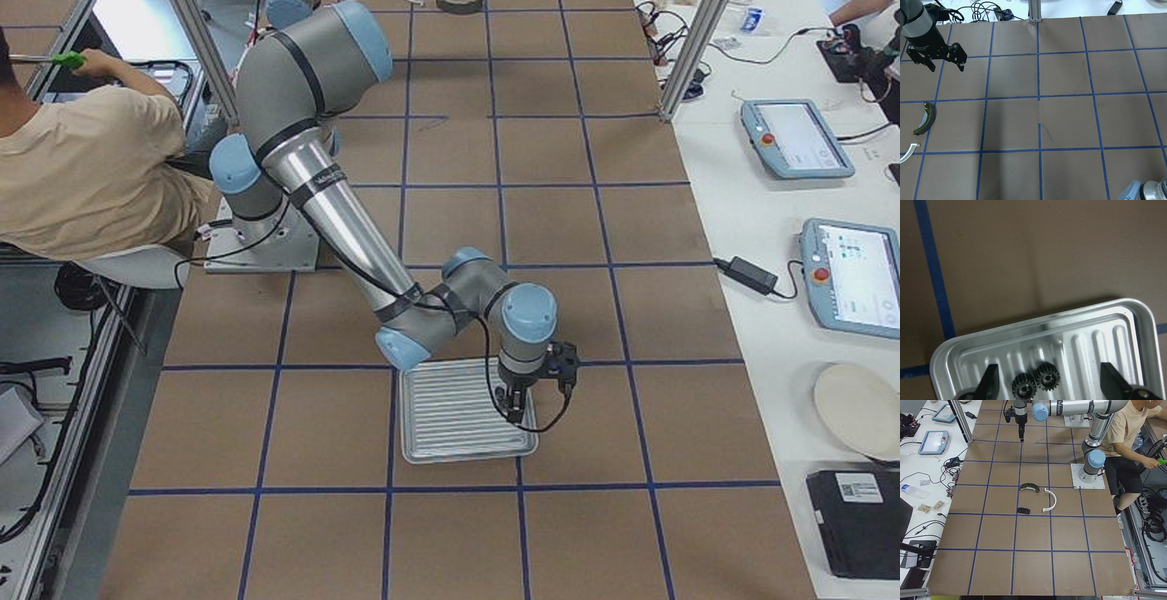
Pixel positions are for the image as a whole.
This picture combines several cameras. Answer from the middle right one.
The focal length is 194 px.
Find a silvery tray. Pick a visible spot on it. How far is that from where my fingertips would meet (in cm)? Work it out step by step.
Where the fingertips would meet: pixel (1048, 369), depth: about 16.0 cm
Silvery tray: pixel (1133, 325), depth: about 18.4 cm
Ahead = object depth - fingertip depth = 18.4 - 16.0 = 2.4 cm
Right of the fingertips: about 8.2 cm
Down from the fingertips: about -3.3 cm
Total distance = sqrt(ahead^2 + right^2 + down^2) = sqrt(2.4^2 + 8.2^2 + (-3.3)^2) = 9.2 cm
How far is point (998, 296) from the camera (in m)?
0.174
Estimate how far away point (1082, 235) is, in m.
0.174
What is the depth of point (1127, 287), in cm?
18.2
